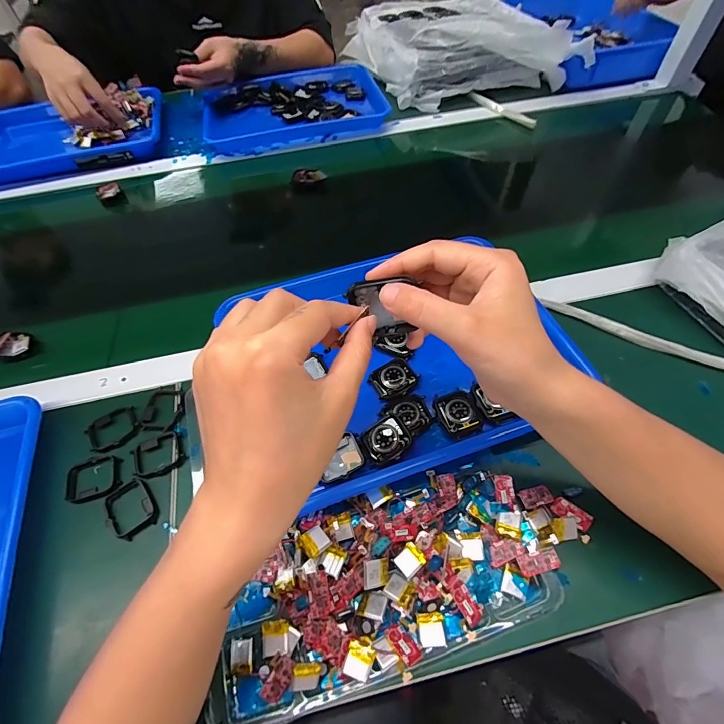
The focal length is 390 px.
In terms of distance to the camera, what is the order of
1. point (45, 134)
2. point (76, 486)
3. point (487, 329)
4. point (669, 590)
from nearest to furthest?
1. point (487, 329)
2. point (669, 590)
3. point (76, 486)
4. point (45, 134)

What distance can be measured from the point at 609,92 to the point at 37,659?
1.065 meters

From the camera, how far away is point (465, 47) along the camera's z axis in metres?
0.668

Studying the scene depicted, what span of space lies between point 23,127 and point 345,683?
1078mm

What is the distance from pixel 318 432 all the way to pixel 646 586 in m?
0.297

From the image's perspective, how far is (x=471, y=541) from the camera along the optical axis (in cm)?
30.7

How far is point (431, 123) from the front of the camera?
2.268 ft

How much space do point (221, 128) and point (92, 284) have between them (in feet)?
3.221

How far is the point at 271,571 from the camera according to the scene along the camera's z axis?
299 millimetres

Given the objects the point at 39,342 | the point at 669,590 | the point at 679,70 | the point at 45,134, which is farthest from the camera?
the point at 45,134

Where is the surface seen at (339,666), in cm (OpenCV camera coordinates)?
(-1.6, 21.4, 27.4)

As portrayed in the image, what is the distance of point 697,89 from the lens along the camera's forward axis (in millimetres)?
671

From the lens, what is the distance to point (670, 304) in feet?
1.444

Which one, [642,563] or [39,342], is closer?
[642,563]

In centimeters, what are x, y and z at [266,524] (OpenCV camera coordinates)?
(-4.4, 7.4, 17.9)

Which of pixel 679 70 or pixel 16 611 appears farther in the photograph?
pixel 679 70

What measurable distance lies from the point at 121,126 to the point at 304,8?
1.549 ft

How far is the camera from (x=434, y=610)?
0.284m

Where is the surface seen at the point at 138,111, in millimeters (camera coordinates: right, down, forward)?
(-416, -467, 727)

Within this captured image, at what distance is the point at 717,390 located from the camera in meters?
0.380

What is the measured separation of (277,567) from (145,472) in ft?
0.522

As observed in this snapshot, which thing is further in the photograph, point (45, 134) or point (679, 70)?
point (45, 134)

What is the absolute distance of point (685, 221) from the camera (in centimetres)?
57.4
